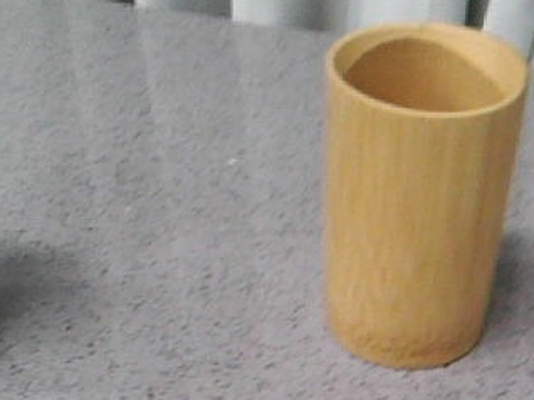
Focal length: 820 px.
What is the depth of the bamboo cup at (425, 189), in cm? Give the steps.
Actual size ≈ 14.6 cm
Edges: (424, 367), (427, 24)
Apparent size = √((427 − 424)² + (367 − 24)²) = 343 px
Depth = focal length × actual size / apparent size = 820 × 14.6 / 343 = 34.9 cm
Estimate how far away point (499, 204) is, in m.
0.333
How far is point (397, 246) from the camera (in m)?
0.323
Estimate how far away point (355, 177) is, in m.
0.304
